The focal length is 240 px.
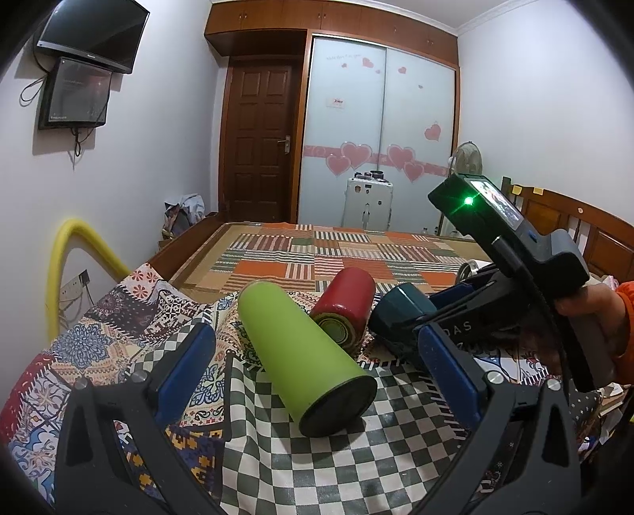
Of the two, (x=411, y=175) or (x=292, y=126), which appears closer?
(x=411, y=175)

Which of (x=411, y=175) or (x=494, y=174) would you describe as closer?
(x=494, y=174)

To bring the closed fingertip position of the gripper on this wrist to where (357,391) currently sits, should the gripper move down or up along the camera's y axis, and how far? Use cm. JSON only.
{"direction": "down", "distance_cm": 5.4}

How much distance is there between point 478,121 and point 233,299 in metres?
2.384

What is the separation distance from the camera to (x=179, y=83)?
137.6 cm

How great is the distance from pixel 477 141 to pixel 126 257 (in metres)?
2.837

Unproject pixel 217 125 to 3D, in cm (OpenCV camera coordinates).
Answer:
(-115.5, -149.5, 235.6)

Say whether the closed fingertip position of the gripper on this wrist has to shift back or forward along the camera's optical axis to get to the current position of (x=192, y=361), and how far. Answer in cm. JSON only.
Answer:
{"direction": "back", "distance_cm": 4.7}

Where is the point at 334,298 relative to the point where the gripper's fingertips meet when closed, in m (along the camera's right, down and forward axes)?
(0.017, 0.009, 0.112)

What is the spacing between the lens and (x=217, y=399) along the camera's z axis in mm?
162

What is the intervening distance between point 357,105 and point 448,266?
65.19 inches

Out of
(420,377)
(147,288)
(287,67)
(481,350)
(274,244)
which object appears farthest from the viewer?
(287,67)

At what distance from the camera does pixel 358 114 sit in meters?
1.900

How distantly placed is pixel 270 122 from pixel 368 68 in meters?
1.233

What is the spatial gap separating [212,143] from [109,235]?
1905 mm

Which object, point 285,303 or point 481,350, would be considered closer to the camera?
point 285,303

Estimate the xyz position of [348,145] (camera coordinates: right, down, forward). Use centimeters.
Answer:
(27.8, -98.1, 201.3)

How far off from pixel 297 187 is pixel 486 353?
204.4 cm

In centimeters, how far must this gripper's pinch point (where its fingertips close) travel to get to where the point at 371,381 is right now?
6.3

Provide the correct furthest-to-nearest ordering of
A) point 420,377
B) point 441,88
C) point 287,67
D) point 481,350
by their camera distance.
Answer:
point 287,67
point 441,88
point 481,350
point 420,377

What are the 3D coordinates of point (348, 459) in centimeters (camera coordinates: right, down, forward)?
(2.3, 14.9, 13.0)

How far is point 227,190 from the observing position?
2669mm

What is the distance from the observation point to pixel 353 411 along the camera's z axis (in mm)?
150

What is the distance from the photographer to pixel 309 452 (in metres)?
0.136

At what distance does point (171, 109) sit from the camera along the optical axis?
4.589 feet

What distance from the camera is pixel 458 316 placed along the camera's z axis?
0.129 meters

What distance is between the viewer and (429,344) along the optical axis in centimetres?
9.8
